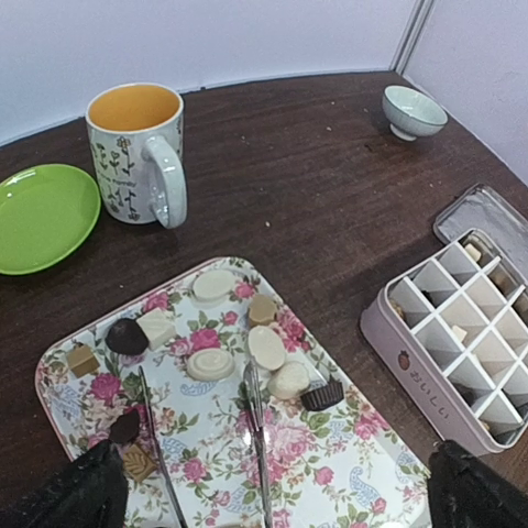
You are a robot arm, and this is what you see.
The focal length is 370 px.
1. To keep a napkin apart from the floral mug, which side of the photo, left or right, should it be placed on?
right
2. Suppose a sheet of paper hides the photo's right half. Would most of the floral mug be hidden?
no
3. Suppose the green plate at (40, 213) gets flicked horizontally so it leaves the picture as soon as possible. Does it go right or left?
left
